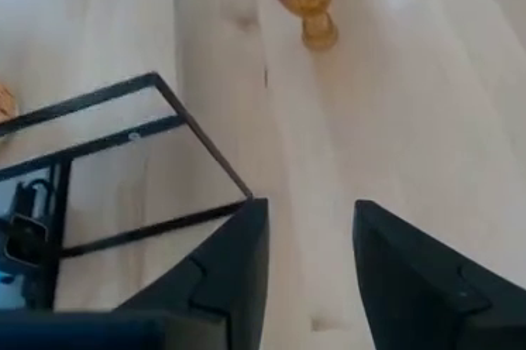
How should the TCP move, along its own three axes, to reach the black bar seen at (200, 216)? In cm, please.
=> Shift 7.7cm left, 15.5cm down and 27.3cm forward.
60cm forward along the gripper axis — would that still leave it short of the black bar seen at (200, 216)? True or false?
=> false
